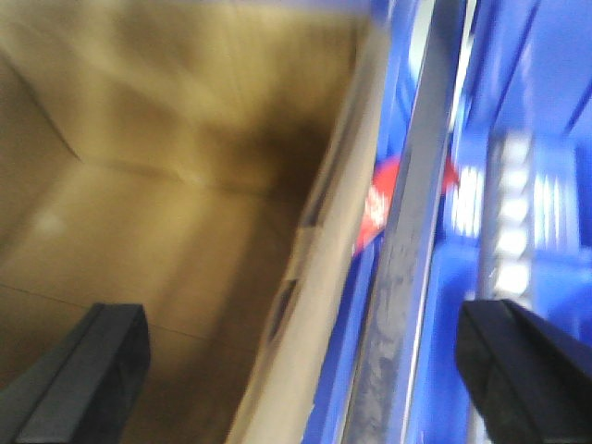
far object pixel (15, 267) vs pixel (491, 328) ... Pixel (15, 267)
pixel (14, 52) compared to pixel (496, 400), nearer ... Pixel (496, 400)
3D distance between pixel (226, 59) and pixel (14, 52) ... 0.163 m
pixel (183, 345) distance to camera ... 0.346 m
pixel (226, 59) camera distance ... 0.325 m
